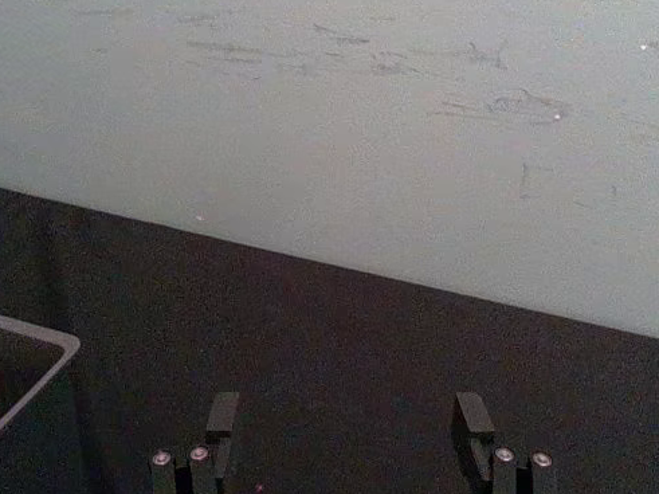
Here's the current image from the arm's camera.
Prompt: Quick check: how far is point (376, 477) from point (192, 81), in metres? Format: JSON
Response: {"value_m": 0.312}

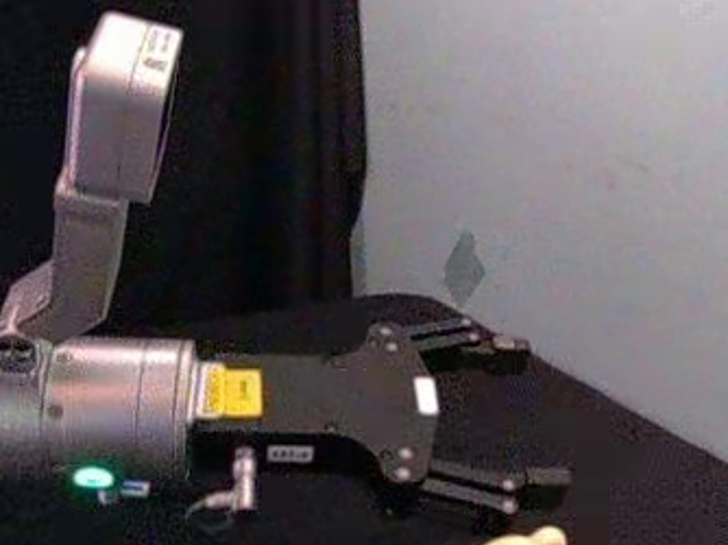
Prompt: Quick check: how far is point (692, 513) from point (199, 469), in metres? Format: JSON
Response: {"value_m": 0.315}

